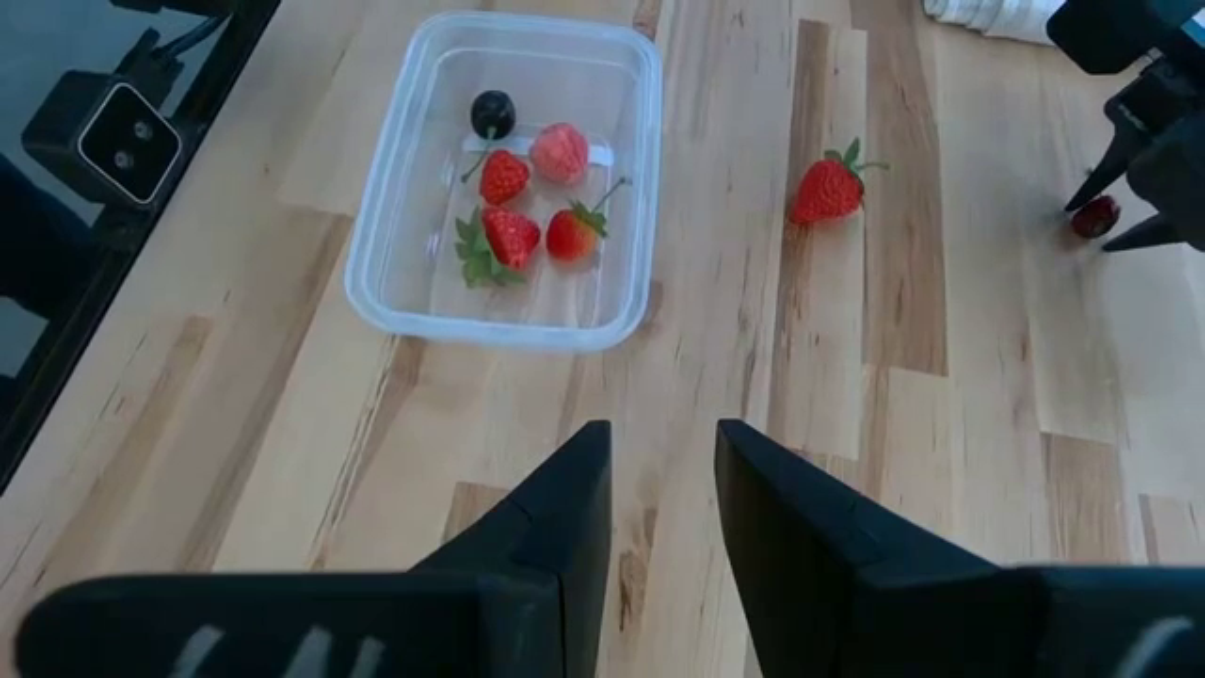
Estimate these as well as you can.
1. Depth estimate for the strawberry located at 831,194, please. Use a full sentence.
The camera sees the strawberry located at 831,194 at a depth of 30.6 centimetres.
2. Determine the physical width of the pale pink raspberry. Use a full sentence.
The breadth of the pale pink raspberry is about 2.9 centimetres.
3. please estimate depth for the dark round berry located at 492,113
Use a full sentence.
The dark round berry located at 492,113 is at a depth of 32.0 centimetres.
